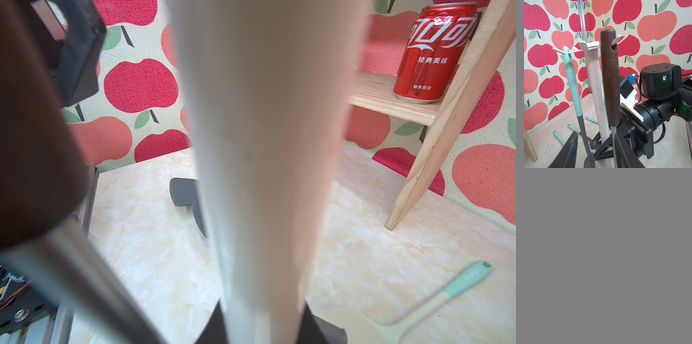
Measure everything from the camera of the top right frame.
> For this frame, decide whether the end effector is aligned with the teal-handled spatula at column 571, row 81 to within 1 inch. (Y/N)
N.
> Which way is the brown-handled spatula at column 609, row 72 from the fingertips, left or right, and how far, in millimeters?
Right: 13 millimeters.
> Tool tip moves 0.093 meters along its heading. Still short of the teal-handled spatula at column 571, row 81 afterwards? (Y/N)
N.
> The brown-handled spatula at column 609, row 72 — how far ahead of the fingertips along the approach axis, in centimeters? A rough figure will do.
3 centimeters.
